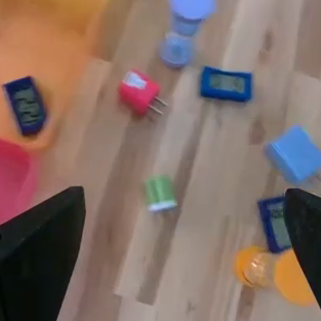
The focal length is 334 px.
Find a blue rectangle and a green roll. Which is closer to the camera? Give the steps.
Blue rectangle: at (227, 84), depth ≈ 40.4 cm
Green roll: at (159, 193), depth ≈ 34.6 cm
Comparison: 34.6 < 40.4
Closer: green roll
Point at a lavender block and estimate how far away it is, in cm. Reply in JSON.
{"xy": [295, 155], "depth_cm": 37.6}
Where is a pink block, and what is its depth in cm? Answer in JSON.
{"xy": [139, 93], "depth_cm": 36.5}
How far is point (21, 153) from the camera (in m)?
0.325
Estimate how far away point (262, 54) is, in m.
0.432
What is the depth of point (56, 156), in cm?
37.3
